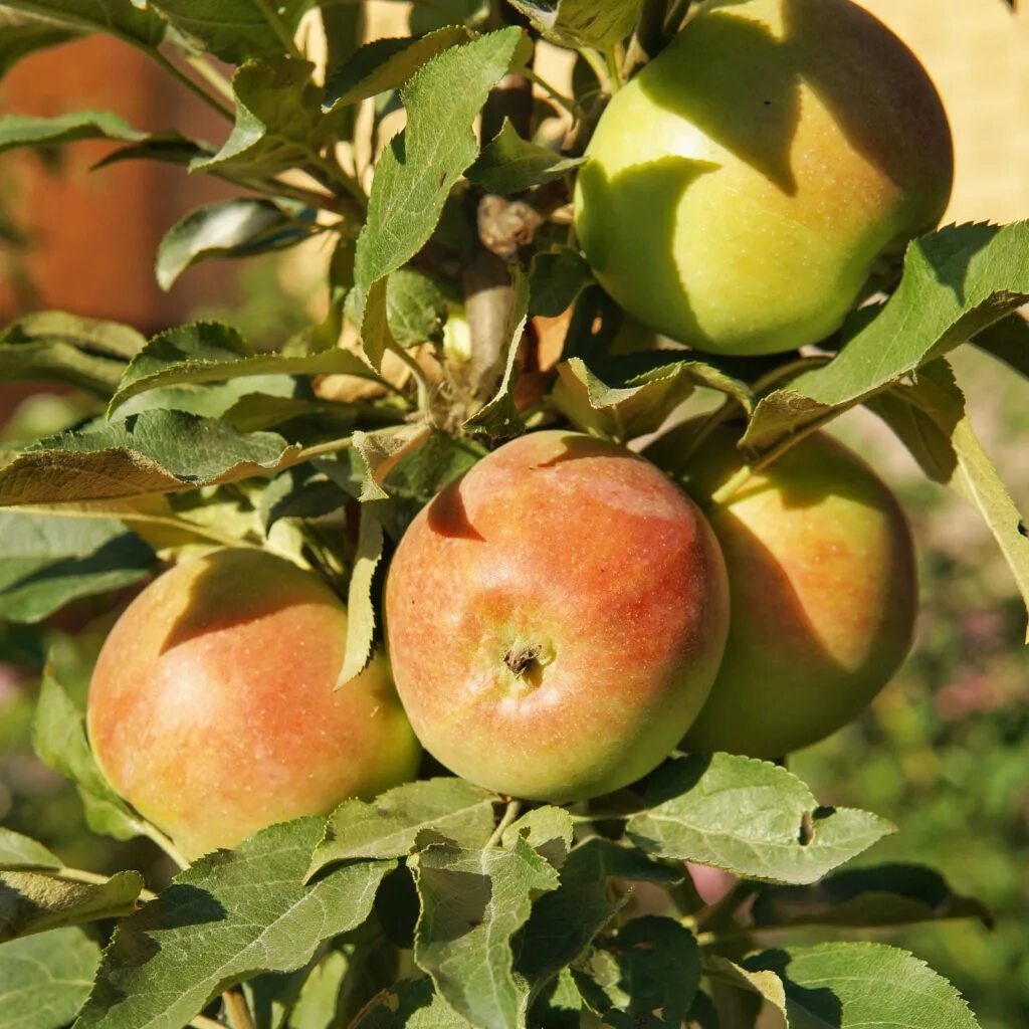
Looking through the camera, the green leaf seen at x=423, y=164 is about 40 centimetres away.
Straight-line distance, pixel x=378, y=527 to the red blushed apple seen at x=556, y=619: 6 centimetres.
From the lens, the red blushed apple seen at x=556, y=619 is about 41 centimetres away.
